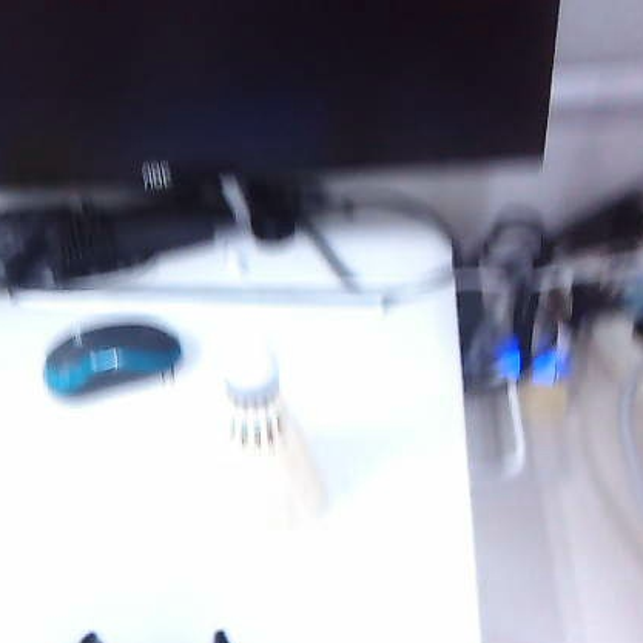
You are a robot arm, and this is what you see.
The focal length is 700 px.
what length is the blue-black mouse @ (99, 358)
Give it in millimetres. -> About 92 millimetres
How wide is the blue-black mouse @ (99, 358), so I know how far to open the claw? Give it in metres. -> About 0.041 metres
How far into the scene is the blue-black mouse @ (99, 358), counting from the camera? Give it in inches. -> About 18.2 inches
